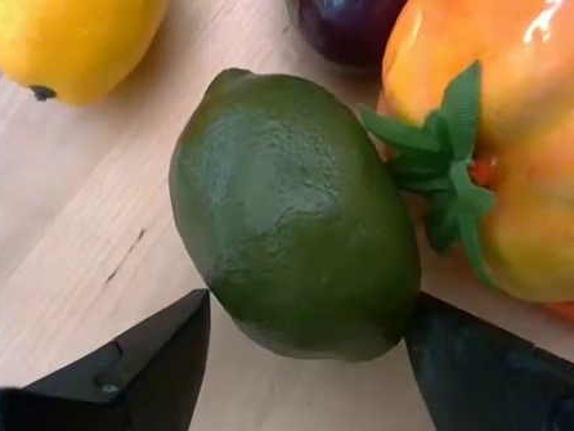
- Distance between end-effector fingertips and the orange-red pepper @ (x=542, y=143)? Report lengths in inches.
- 2.6 inches.
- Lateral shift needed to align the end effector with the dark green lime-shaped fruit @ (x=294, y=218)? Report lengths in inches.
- Left: 0.1 inches.
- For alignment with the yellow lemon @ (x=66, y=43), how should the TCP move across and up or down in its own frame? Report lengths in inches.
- Left: 2.2 inches, up: 2.6 inches.
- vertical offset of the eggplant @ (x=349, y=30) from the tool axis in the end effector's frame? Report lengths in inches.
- Up: 2.7 inches.
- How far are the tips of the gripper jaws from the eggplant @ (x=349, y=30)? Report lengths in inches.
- 2.8 inches.
